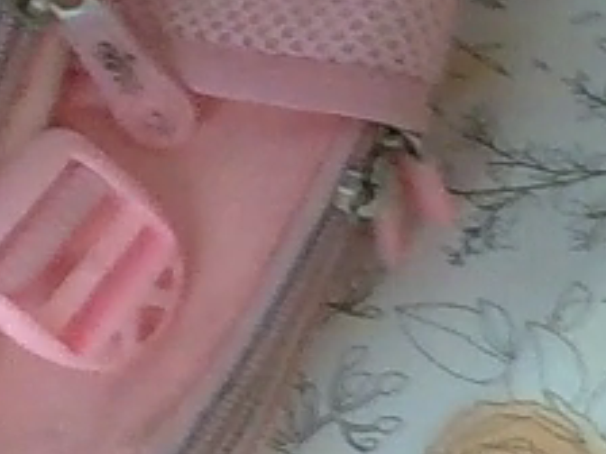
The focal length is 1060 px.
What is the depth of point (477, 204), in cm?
22.5
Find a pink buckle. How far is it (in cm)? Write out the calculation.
Location: (60, 249)
Edges: (6, 333), (137, 182)
Apparent size = sqrt((137 - 6)^2 + (333 - 182)^2) = 200 px
Actual size ≈ 3.3 cm
Distance from the camera = focal length * actual size / apparent size = 1060 * 3.3 / 200 = 17.5 cm
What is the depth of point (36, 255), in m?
0.17
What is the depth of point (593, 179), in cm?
22.1
